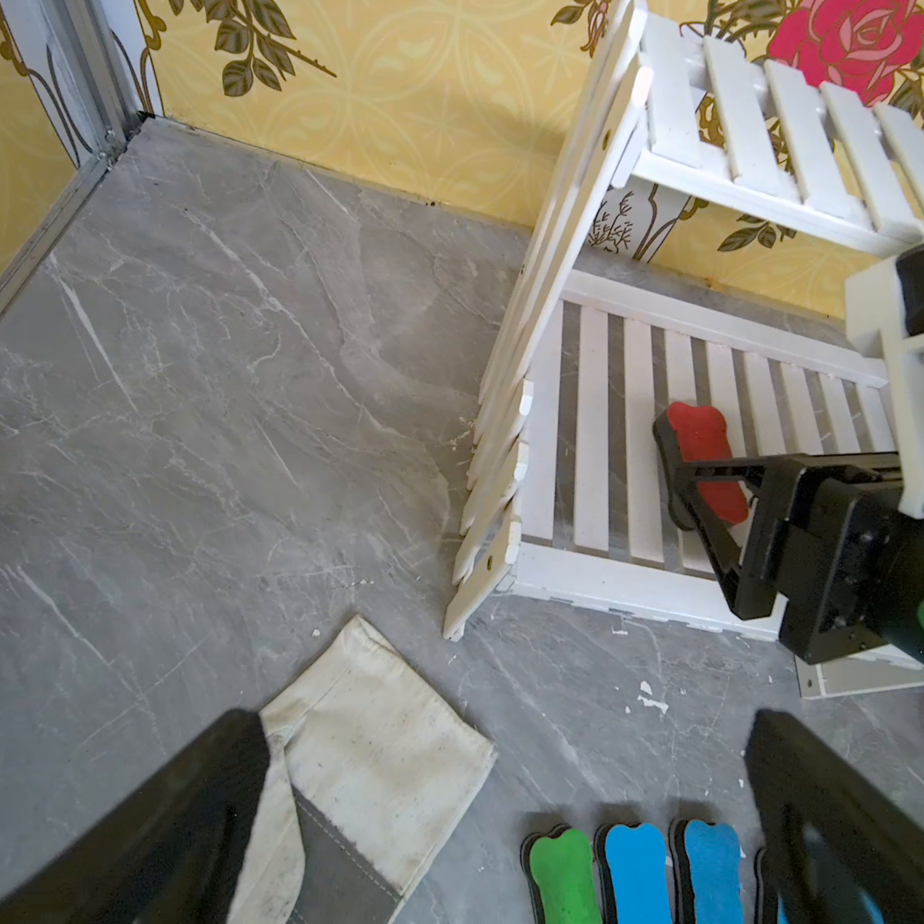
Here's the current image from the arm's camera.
Tell me whether the jaws would still fall short of the red eraser located at (698, 425) once pushed 0.4 metres along their axis. True or false?
False.
In the photo, does the red eraser located at (698, 425) appear to the left of the hand? True or false?
False.
